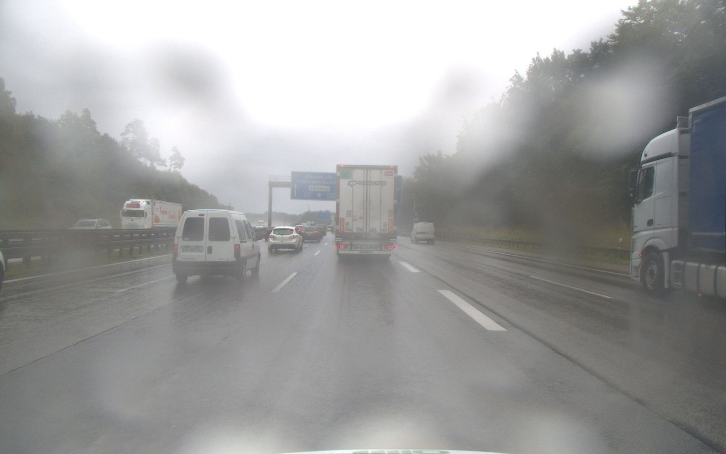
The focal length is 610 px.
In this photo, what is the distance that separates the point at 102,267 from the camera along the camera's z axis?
21.8 m

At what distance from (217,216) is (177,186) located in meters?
1.21

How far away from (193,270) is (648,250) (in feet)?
36.9

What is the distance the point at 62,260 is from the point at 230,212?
11.8m

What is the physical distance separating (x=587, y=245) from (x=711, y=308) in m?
26.4

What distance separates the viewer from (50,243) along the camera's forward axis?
828 inches

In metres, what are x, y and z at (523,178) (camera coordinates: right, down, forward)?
(19.93, -5.53, 78.53)

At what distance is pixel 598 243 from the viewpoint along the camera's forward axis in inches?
1557

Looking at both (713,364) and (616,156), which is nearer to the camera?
(713,364)

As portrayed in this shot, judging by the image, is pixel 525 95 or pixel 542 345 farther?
pixel 525 95

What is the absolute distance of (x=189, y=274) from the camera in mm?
15329

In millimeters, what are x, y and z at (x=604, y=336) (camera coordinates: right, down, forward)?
(3389, 1554, 8787)

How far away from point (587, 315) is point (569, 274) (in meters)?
10.4

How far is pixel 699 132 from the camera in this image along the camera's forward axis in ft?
42.2

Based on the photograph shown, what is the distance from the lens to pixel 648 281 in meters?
14.8

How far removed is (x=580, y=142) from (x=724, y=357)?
50.8 meters

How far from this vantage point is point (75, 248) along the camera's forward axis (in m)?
21.9

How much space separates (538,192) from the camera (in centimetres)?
7284

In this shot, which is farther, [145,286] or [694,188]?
[145,286]

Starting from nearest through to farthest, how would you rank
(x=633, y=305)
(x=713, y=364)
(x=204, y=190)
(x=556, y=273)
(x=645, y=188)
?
(x=713, y=364) < (x=633, y=305) < (x=645, y=188) < (x=204, y=190) < (x=556, y=273)

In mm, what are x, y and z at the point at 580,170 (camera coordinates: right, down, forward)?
(20562, -4908, 59400)

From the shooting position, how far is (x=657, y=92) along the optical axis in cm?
4811

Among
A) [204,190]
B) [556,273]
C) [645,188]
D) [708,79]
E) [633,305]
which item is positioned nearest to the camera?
[633,305]
